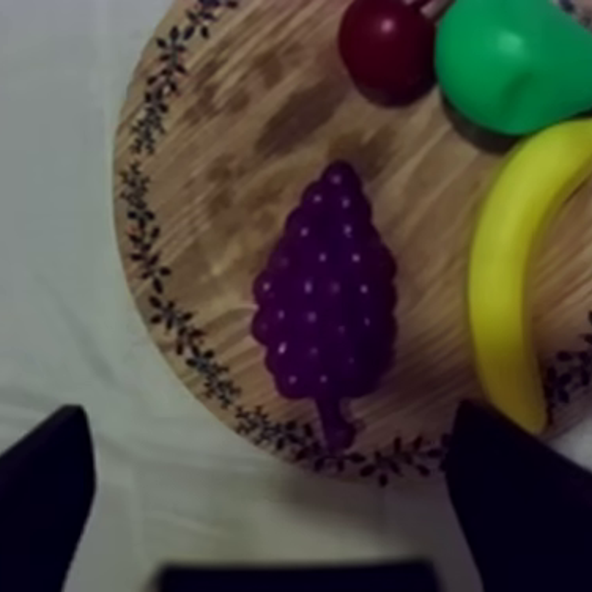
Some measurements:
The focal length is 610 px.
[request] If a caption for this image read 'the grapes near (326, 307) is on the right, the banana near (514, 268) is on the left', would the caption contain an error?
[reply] Yes.
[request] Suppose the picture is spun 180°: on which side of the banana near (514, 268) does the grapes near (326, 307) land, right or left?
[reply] Right.
